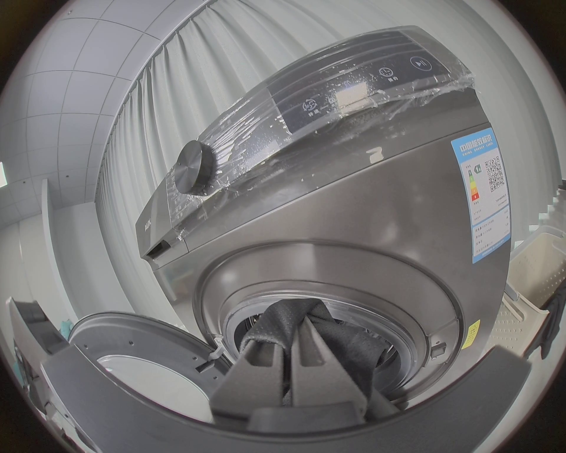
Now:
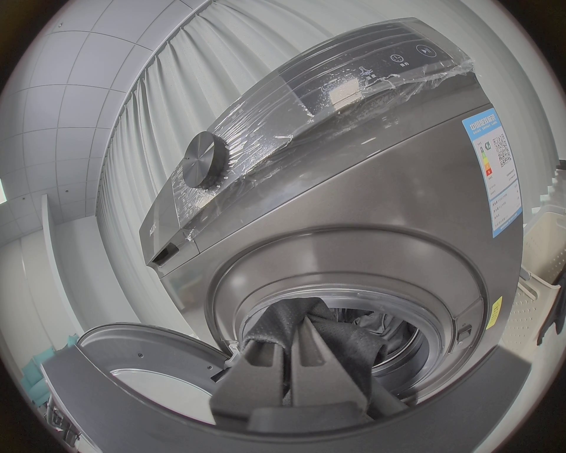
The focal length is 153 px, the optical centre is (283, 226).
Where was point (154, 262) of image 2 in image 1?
[148, 255]
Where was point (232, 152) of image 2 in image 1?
[219, 162]
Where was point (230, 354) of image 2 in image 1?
[215, 347]
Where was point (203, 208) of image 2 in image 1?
[192, 212]
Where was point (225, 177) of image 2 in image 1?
[212, 186]
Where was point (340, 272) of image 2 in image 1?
[314, 281]
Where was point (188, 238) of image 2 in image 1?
[179, 237]
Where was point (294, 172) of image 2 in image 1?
[272, 187]
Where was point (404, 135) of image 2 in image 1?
[384, 155]
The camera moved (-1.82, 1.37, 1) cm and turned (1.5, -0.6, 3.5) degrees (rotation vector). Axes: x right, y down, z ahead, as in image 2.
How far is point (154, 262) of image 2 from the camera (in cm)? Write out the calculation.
Match in image 1: (148, 255)
Lens distortion: too large to triangulate
Estimated depth ≈ 24.8 cm
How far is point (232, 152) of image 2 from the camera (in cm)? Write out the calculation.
Match in image 1: (219, 162)
Lens distortion: too large to triangulate
Estimated depth ≈ 13.0 cm
